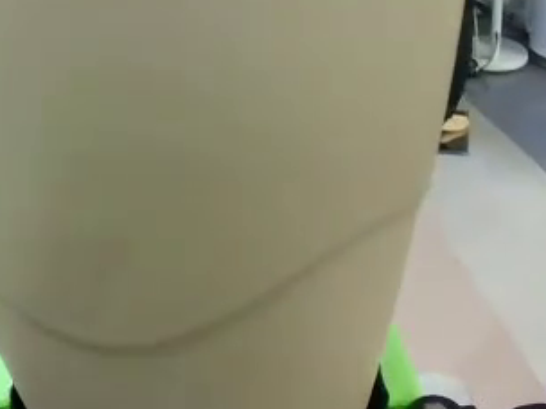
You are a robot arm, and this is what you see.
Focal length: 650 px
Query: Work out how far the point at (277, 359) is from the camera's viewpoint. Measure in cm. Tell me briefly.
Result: The point at (277, 359) is at a depth of 8.4 cm.
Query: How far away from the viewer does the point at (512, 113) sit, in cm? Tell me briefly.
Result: In camera coordinates, the point at (512, 113) has a depth of 250.3 cm.
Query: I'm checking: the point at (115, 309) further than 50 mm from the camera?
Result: yes
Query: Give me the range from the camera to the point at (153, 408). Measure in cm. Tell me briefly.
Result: The point at (153, 408) is at a depth of 8.7 cm.
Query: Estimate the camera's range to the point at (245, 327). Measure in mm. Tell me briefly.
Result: The point at (245, 327) lies at roughly 78 mm from the camera.
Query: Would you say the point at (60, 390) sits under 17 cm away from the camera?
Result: yes
